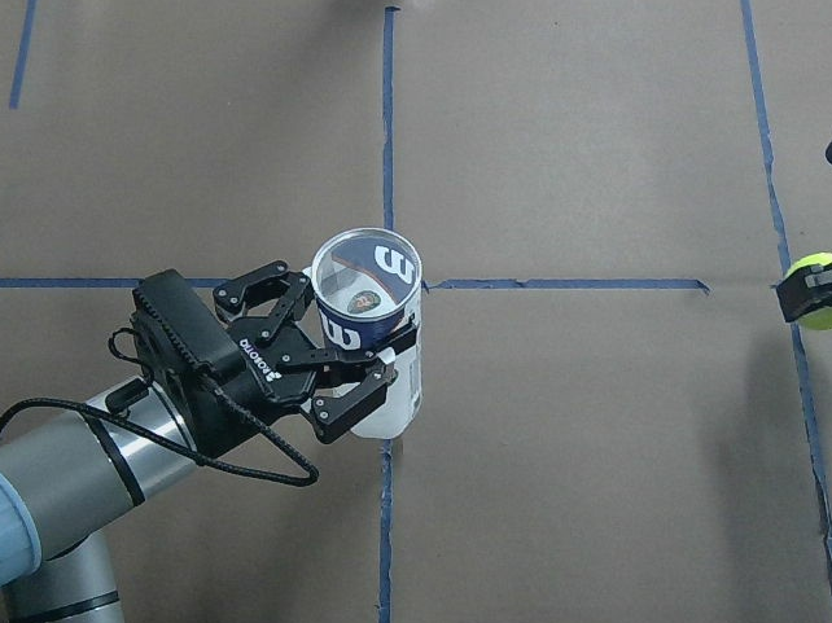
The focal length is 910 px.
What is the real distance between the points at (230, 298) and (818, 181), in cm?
64.2
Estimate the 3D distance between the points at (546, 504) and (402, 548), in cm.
13.6
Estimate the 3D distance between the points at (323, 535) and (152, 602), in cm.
15.8
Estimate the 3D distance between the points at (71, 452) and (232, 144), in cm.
50.4
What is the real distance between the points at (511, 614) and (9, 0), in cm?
86.3
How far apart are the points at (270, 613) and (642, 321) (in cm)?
44.7
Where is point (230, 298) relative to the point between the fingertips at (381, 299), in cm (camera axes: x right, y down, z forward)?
-10.8, 0.2, -2.6
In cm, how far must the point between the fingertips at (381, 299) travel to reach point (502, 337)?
23.4
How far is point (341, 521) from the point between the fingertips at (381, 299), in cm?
23.6
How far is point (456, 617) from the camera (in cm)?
78.4
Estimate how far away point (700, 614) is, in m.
0.79
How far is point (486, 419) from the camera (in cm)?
85.0
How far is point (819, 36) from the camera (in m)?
1.01
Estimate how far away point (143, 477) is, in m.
0.57
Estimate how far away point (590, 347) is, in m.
0.88
